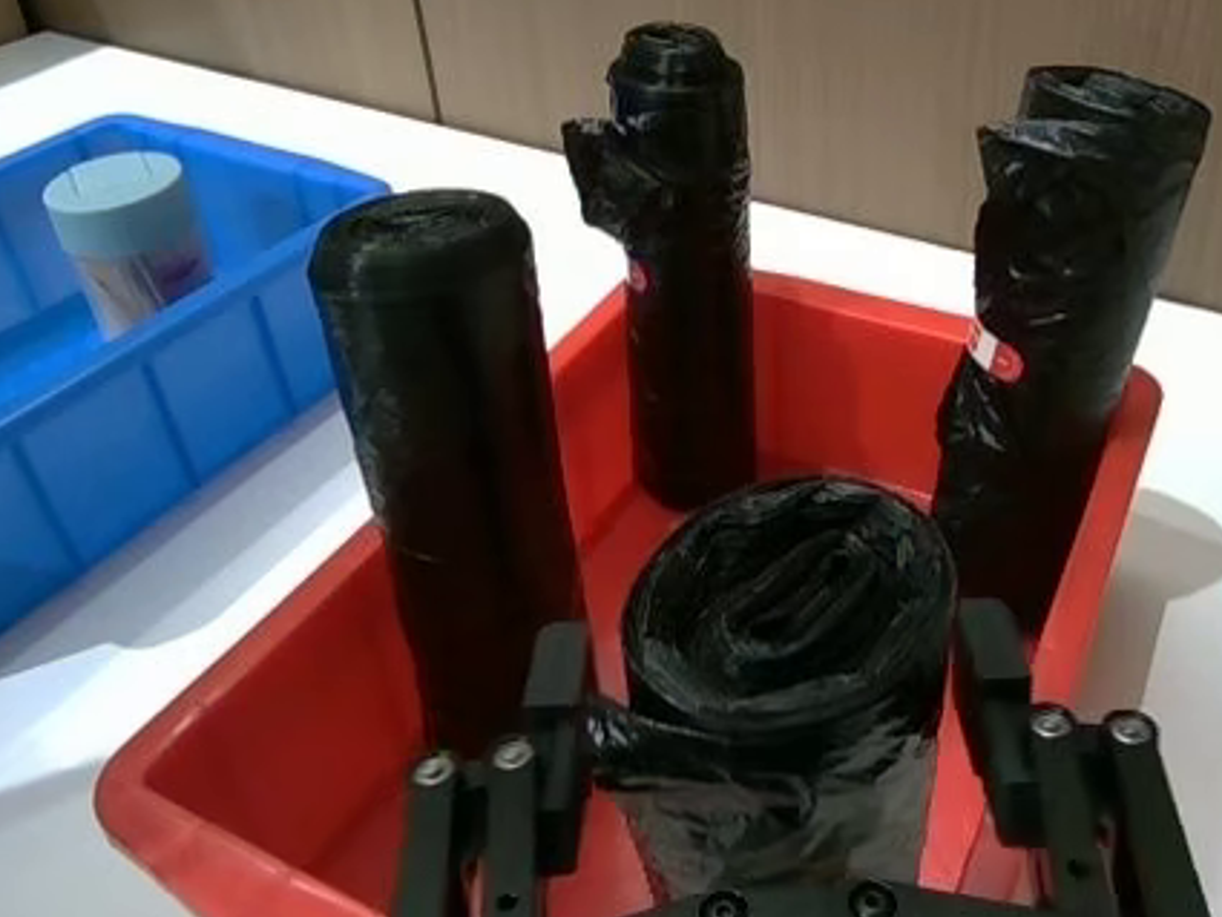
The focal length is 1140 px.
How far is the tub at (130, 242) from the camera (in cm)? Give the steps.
Real size ≈ 4.8 cm
Edges: (72, 262), (194, 205)
Size in the image = √((194 - 72)² + (262 - 205)²) = 135 px
Depth = focal length × real size / size in the image = 1140 × 4.8 / 135 = 40.5 cm
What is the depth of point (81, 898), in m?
0.29
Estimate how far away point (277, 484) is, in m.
0.41
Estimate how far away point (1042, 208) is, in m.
0.28
